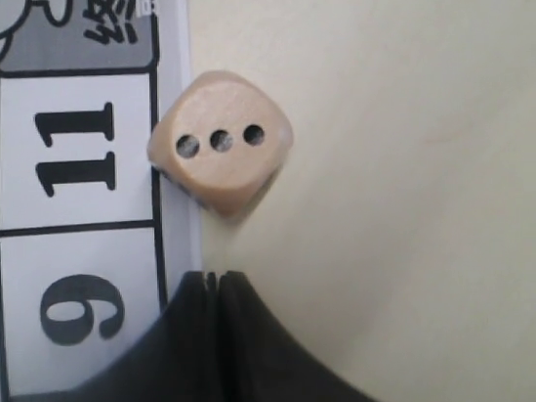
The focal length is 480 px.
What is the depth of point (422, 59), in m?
0.143
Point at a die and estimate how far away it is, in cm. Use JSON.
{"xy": [222, 140], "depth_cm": 11.2}
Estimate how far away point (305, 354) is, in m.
0.079
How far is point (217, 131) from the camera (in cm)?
11.2
